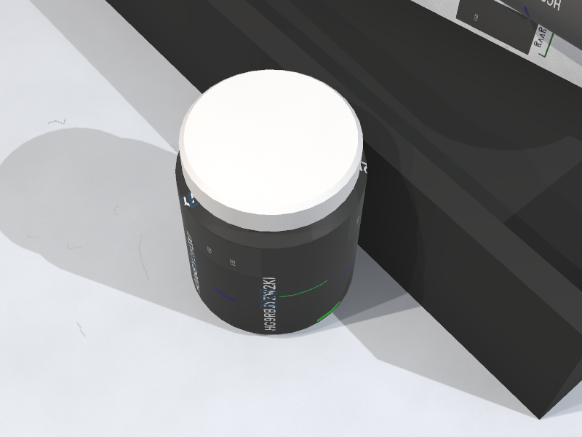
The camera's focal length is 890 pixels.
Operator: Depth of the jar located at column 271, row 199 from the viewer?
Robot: About 31.7cm
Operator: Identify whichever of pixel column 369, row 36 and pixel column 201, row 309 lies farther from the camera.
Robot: Pixel column 369, row 36
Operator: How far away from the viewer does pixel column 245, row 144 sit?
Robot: About 33.0cm
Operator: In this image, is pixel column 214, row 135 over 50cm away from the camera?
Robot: No
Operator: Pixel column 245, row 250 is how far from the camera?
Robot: About 33.3cm
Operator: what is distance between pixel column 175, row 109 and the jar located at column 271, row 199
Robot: About 16.7cm
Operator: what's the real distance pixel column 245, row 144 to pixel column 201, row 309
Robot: About 10.3cm
